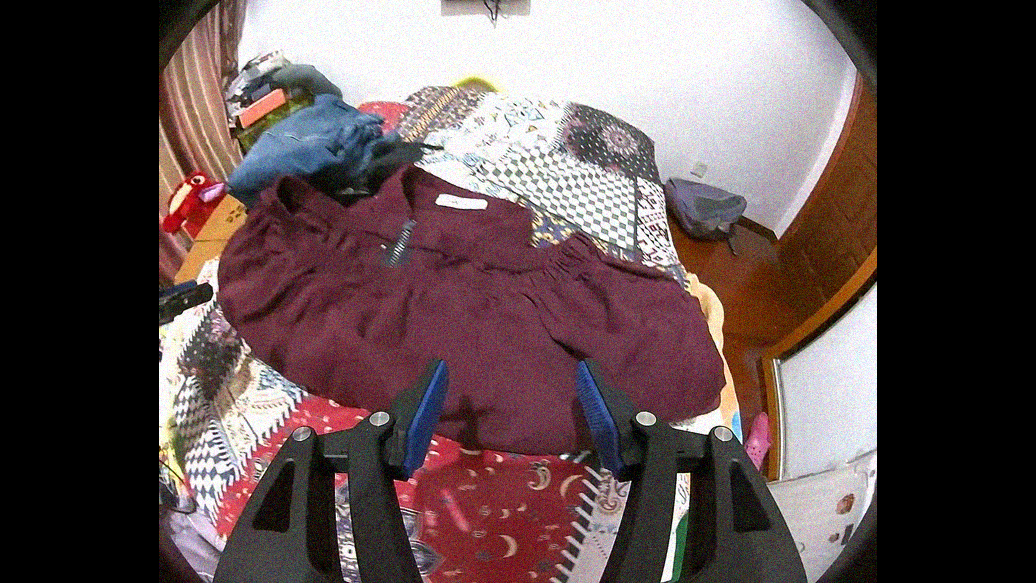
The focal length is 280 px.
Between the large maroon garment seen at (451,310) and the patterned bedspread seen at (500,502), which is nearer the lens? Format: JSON {"value": "patterned bedspread"}
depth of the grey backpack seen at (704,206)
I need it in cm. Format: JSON {"value_cm": 101.9}
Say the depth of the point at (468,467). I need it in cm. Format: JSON {"value_cm": 14.9}
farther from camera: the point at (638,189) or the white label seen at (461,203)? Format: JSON {"value": "point at (638,189)"}
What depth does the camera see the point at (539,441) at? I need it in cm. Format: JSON {"value_cm": 14.5}
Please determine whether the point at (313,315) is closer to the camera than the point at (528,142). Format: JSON {"value": true}
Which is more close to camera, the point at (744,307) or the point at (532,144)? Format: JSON {"value": "point at (532,144)"}
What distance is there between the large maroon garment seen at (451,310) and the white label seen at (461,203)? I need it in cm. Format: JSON {"value_cm": 17.2}
